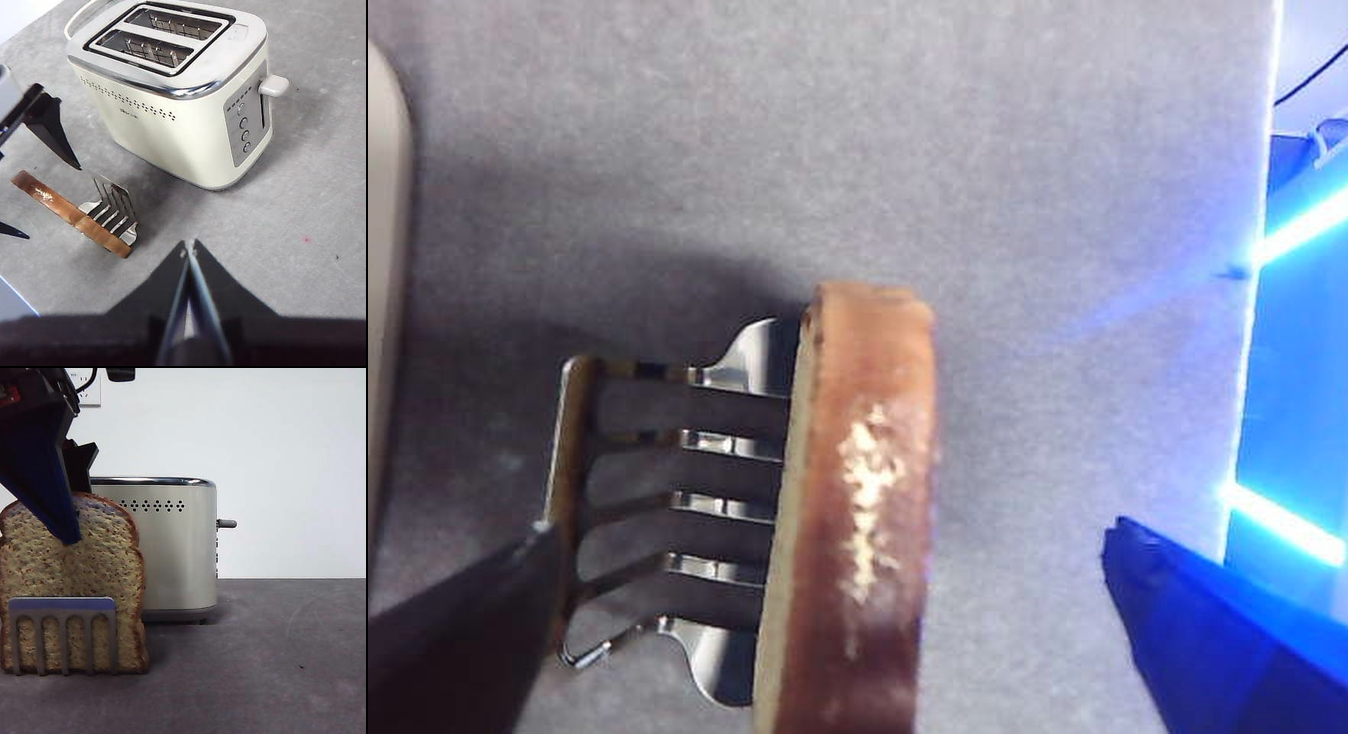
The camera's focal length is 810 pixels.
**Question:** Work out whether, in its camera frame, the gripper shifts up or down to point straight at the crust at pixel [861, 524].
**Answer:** up

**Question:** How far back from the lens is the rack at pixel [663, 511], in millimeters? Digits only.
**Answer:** 246

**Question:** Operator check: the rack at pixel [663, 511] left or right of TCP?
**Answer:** left

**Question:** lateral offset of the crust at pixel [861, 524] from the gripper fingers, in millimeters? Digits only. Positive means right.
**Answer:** +3

